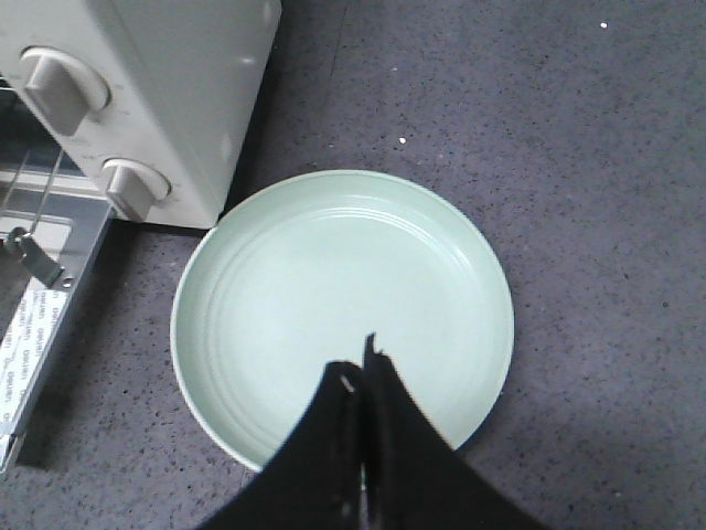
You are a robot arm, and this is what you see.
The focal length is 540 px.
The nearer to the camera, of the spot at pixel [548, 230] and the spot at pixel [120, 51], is the spot at pixel [120, 51].
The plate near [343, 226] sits 0.362 m from the camera.
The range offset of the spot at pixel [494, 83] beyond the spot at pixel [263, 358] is 0.100 m.
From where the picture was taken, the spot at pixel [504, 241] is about 0.361 m away.
